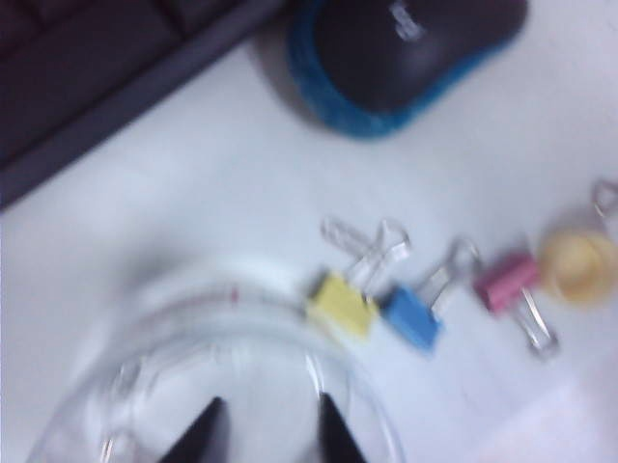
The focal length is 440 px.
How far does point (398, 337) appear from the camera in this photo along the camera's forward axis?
180mm

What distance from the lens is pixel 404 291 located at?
0.572 feet

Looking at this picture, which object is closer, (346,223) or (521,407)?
(346,223)

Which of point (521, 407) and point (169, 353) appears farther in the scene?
point (521, 407)

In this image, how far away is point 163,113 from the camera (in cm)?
15.7

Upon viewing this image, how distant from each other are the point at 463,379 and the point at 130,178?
0.156 m

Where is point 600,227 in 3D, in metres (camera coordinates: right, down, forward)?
(0.125, -0.002, 0.194)

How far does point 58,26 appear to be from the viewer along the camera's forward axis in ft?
0.418

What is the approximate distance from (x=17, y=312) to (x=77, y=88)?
0.081 meters

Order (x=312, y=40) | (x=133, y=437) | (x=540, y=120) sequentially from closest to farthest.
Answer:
(x=312, y=40), (x=133, y=437), (x=540, y=120)

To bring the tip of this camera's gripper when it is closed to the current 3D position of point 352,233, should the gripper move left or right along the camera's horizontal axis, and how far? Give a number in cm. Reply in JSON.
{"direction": "right", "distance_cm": 2.3}

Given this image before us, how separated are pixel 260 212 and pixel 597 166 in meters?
0.147

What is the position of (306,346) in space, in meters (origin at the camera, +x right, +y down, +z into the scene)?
(-0.004, 0.045, 0.174)

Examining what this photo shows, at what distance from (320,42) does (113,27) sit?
6.2cm

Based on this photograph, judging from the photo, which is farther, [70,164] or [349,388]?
[349,388]

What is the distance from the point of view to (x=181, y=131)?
15.9 cm

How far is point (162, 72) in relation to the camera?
142 mm

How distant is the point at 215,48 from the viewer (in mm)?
145

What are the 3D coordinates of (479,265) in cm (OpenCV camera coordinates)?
(6.8, 1.4, 18.4)

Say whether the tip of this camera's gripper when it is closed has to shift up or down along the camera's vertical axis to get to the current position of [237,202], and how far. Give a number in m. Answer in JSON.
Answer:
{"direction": "up", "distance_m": 0.049}

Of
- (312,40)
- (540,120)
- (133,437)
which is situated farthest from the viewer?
(540,120)

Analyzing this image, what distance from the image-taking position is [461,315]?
0.185m

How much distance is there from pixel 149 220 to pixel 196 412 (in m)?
0.075

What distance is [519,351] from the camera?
0.191 metres

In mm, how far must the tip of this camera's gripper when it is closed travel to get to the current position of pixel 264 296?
76

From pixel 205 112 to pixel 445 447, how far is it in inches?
6.65

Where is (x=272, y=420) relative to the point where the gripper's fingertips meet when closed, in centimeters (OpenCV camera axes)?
(-0.8, 3.6, 7.9)
